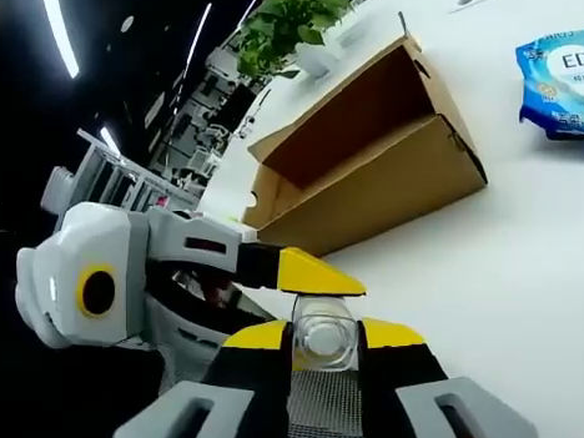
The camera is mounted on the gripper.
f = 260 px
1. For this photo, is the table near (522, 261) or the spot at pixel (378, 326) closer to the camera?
spot at pixel (378, 326)
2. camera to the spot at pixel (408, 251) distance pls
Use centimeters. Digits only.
22.6
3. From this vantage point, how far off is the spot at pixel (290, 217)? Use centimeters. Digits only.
26.7
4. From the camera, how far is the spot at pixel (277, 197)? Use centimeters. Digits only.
41.5
